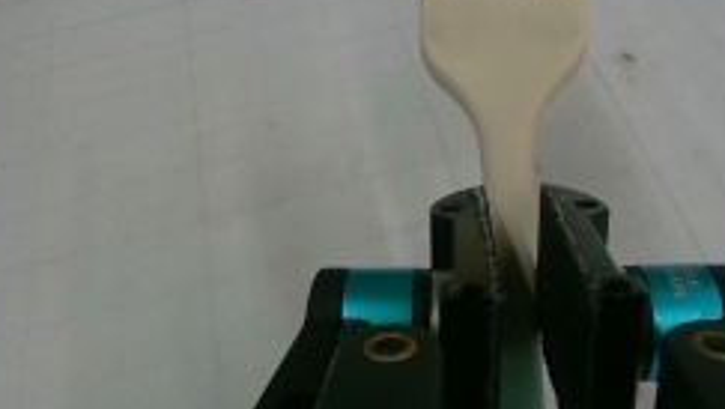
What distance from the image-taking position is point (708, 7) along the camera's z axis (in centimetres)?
20.4

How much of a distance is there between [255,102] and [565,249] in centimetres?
14.7

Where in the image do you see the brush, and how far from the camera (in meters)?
(502,25), 0.121 meters

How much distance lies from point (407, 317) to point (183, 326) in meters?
0.10

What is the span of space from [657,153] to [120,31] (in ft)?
0.61

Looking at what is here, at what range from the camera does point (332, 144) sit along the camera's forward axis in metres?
0.20

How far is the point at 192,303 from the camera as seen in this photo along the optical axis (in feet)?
0.57

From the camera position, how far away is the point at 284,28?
0.23 metres

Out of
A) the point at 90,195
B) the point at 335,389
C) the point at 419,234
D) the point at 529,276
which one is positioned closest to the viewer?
the point at 335,389

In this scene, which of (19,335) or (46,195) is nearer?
(19,335)

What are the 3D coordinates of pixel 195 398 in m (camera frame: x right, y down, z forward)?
(-0.039, 0.046, 0.158)

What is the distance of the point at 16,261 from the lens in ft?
0.62

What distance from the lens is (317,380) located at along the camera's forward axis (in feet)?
0.24

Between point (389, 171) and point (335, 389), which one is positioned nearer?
point (335, 389)

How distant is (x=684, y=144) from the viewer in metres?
0.17

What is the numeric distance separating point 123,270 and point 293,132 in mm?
61

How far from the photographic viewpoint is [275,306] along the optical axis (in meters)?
0.17

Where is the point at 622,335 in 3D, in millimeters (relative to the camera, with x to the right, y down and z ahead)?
(29, 14, 68)
